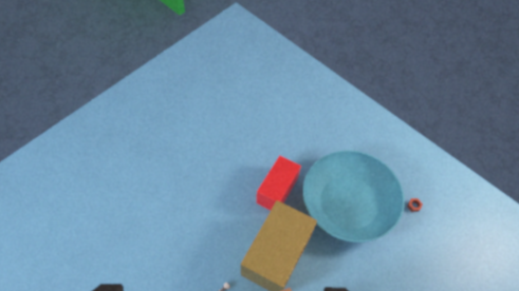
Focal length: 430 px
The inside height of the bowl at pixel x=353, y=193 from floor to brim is 0.031 meters.
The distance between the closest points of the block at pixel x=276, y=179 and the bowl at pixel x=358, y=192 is 0.013 meters.
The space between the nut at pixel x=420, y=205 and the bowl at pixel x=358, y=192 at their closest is 0.027 meters.
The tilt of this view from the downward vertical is 31°.
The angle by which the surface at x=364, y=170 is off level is 39°.
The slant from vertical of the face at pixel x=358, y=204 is 90°.
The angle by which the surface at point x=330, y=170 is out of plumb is 51°.
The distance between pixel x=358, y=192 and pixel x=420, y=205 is 0.096 meters.
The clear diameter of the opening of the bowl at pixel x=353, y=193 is 0.147 meters.
